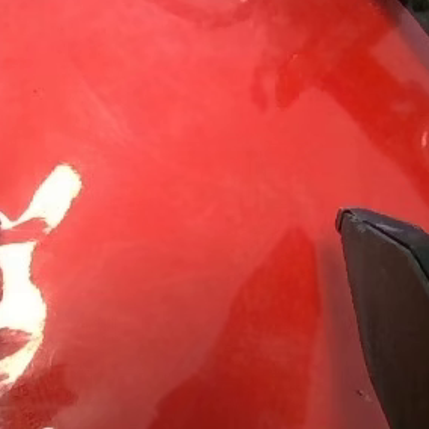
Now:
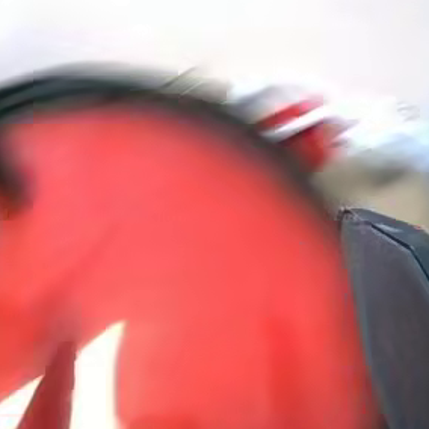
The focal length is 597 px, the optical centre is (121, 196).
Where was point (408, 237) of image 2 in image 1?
on the gripper
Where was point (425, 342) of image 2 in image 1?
on the gripper
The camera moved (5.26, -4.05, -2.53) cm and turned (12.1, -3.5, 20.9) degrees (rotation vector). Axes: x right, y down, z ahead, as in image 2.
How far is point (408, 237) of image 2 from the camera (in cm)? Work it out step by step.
Same point in image 1: it moves with the camera, so can't triangulate
Depth ≈ 10.2 cm
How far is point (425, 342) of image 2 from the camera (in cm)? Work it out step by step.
Same point in image 1: it moves with the camera, so can't triangulate
Depth ≈ 8.9 cm
